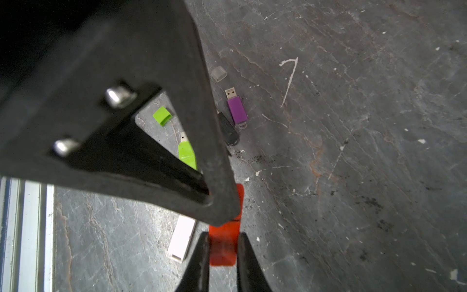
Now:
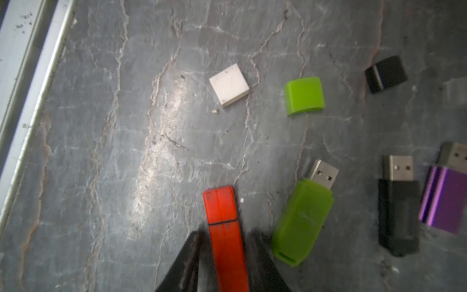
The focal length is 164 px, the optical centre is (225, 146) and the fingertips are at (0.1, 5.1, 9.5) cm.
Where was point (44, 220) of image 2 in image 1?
[74, 254]
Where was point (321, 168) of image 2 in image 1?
[183, 135]
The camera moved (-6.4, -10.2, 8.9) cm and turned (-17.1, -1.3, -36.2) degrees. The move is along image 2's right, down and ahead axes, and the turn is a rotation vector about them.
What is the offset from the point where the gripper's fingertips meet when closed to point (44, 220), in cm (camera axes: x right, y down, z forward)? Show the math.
Same point in image 1: (74, 254)
Lens distortion: small
Without the rotation = (74, 254) rotated by (17.1, 1.3, 36.2) degrees = (71, 100)
Parallax in y = 100 - 220 = -120 px
Pixels from centre = 100 - 146 = -46 px
Depth = (focal length × move down - pixels from centre × move ahead) / parallax = (164 × (-10.2) - (-46) × 8.9) / (-120) = (-1672.8 - (-409.4)) / (-120) = -1263.4 / (-120) = 10.5 cm
Right of the camera ≈ -11.6 cm
Down from the camera ≈ 4.5 cm
Offset = (right, down, depth) - fingertips = (-11.6, 4.5, 10.5) - (0.1, 5.1, 9.5) = (-11.7, -0.6, 1.0) cm
Between the fingers? no
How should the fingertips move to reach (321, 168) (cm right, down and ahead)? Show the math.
Same point in image 1: (183, 135)
Lens distortion: small
Without the rotation = (183, 135) rotated by (17.1, 1.3, 36.2) degrees = (215, 62)
Parallax in x = 215 - 321 = -106 px
Pixels from centre = 215 - 225 = -10 px
Depth = (focal length × move right - pixels from centre × move ahead) / parallax = (164 × (-6.4) - (-10) × 8.9) / (-106) = (-1049.6 - (-89)) / (-106) = -960.6 / (-106) = 9.1 cm
Right of the camera = (x - centre x) × depth / focal length = (321 - 225) × 9.1 / 164 = 5.3 cm
Down from the camera = (y - centre y) × depth / focal length = (168 - 146) × 9.1 / 164 = 1.2 cm
Offset = (right, down, depth) - fingertips = (5.3, 1.2, 9.1) - (0.1, 5.1, 9.5) = (5.2, -3.9, -0.4) cm
Between the fingers? no
